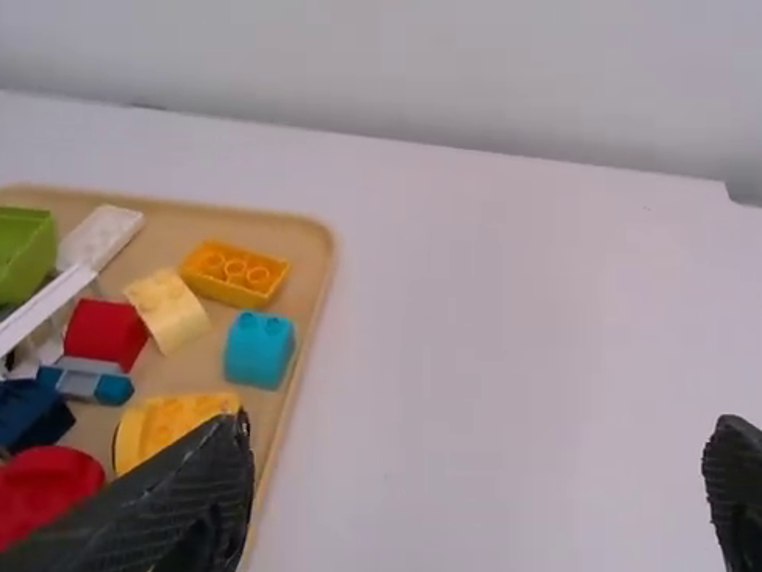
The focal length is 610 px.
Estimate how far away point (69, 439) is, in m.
0.32
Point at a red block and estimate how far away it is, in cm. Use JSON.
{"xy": [106, 332], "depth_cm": 34.4}
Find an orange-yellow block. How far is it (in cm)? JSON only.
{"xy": [228, 274], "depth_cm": 39.0}
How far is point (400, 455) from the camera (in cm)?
33.8
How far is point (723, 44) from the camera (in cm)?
49.5
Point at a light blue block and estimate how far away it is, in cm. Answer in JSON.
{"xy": [259, 349], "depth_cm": 34.9}
